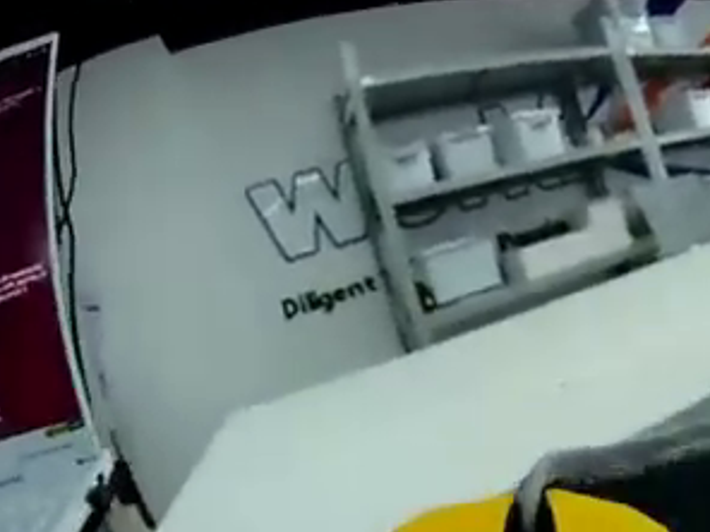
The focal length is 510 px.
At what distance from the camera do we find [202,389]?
2554 mm

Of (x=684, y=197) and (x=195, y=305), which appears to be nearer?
(x=684, y=197)

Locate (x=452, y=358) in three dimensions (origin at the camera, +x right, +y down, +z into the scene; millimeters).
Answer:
(172, 167, 899)

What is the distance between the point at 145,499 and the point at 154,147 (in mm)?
1839

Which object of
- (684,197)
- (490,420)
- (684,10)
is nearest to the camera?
(490,420)

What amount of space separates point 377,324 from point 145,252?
1.33m

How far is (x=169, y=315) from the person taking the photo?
2562mm

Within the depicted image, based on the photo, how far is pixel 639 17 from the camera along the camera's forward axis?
8.182 feet

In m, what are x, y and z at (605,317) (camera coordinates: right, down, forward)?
(0.413, 0.088, 0.771)

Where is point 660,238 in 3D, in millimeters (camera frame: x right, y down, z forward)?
(1370, -132, 2005)

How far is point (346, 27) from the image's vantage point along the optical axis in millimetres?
2923

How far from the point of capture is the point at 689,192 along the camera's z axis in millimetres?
2178

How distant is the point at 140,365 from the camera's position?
2.47 m

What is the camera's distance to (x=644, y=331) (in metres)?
0.60

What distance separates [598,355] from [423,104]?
247.1 centimetres

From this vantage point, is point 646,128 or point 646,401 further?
point 646,128

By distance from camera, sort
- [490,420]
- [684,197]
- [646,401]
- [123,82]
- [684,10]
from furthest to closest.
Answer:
[684,10]
[123,82]
[684,197]
[490,420]
[646,401]

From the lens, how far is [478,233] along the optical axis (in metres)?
2.88

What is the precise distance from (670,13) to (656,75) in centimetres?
100.0

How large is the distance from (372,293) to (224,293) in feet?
2.67

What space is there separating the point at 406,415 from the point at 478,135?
205.3cm

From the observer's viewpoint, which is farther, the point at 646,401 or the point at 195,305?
the point at 195,305

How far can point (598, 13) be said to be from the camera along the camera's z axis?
2.57m
